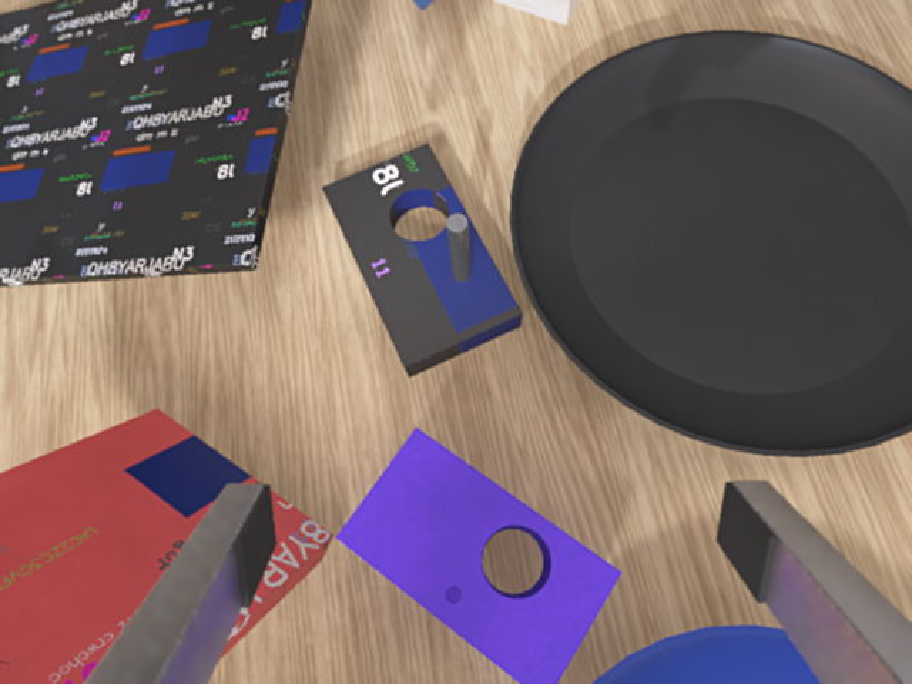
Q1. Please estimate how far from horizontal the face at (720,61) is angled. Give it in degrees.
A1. 28

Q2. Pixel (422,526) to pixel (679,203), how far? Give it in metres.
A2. 0.20

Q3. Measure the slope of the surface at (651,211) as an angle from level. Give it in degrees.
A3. 0

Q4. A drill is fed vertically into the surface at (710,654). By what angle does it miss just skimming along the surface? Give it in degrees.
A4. 35

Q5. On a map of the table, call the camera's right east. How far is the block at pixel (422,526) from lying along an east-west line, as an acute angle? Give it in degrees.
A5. 35

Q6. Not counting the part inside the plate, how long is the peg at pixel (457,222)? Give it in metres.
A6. 0.04

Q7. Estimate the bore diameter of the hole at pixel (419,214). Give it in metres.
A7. 0.03

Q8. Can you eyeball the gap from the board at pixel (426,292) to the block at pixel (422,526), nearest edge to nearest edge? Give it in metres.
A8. 0.03

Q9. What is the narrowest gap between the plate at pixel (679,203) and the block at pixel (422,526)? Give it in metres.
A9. 0.06

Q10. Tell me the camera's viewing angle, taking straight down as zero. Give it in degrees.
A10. 20

